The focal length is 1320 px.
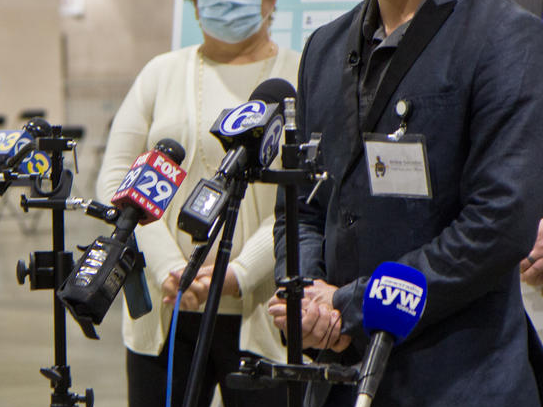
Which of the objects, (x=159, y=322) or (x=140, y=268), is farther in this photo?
(x=159, y=322)

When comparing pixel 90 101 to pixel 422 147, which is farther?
pixel 90 101

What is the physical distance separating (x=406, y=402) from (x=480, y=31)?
1.78 feet

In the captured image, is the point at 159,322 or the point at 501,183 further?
the point at 159,322

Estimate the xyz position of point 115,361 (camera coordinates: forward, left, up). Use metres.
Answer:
(6.16, 0.72, -0.73)

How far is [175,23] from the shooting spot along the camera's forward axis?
3.88 m

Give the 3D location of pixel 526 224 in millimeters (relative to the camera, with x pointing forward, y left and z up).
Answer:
(1856, -355, -29)

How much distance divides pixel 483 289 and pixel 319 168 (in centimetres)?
29

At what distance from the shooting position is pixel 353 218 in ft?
6.51

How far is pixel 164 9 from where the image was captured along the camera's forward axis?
72.5ft

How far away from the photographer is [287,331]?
1.85 m

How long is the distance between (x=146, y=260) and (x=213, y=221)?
3.66 ft

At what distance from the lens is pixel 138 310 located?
2.24m

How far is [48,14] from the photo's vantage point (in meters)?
16.2

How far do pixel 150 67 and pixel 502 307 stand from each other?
4.23 feet

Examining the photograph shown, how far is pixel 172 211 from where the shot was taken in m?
3.01

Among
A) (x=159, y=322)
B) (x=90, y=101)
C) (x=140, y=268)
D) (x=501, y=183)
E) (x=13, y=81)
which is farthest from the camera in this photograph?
(x=90, y=101)

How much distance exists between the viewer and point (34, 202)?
235 centimetres

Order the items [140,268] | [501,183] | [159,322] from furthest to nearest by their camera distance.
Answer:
[159,322]
[140,268]
[501,183]

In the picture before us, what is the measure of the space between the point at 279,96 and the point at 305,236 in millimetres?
233

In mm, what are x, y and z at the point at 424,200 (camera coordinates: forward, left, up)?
(1916, -221, 5)

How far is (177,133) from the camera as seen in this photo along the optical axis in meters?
2.88

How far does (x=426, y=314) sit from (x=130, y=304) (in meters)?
0.59
